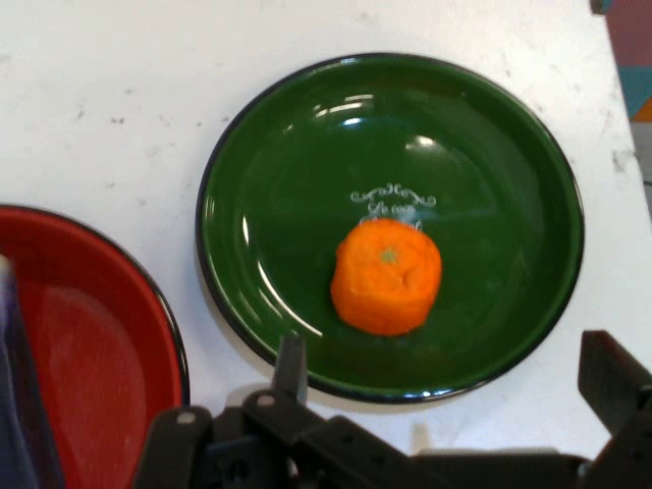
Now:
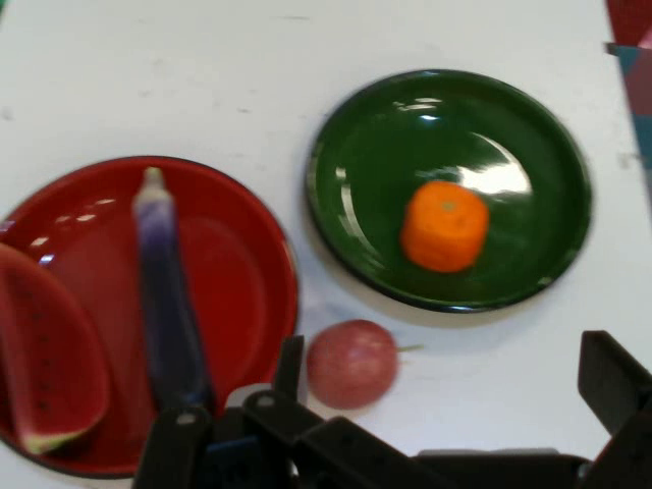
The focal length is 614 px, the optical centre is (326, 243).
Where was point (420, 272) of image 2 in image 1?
[358, 340]
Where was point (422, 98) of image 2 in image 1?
[349, 94]
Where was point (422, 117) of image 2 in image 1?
[351, 121]
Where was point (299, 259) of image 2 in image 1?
[194, 332]
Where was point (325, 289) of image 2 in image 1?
[231, 375]
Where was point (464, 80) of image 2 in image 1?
[404, 66]
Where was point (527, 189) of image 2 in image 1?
[495, 212]
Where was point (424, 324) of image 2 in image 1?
[366, 416]
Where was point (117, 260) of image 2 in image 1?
out of view
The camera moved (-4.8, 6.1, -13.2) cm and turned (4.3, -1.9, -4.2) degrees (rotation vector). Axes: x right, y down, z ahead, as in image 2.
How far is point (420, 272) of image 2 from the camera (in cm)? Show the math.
Same point in image 1: (358, 340)
Lens distortion: small
Corrected for the turn = (358, 340) rotated by (-4.3, 1.9, 4.2) degrees = (370, 391)
Shift in y = 391 − 272 = 119 px
Pixels from centre = 391 − 243 = 148 px
Depth = (focal length × move down − pixels from centre × move ahead) ÷ shift = (614 × 6.1 − 148 × (-13.2)) ÷ 119 = (3745.4 − (-1953.6)) ÷ 119 = 5699 ÷ 119 = 47.9 cm
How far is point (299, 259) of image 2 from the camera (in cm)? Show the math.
Same point in image 1: (194, 332)
Lens distortion: small
Corrected for the turn = (194, 332) rotated by (-4.3, 1.9, 4.2) degrees = (206, 370)
Shift in y = 370 − 259 = 111 px
Pixels from centre = 370 − 243 = 127 px
Depth = (focal length × move down − pixels from centre × move ahead) ÷ shift = (614 × 6.1 − 127 × (-13.2)) ÷ 111 = (3745.4 − (-1676.4)) ÷ 111 = 5421.8 ÷ 111 = 48.8 cm
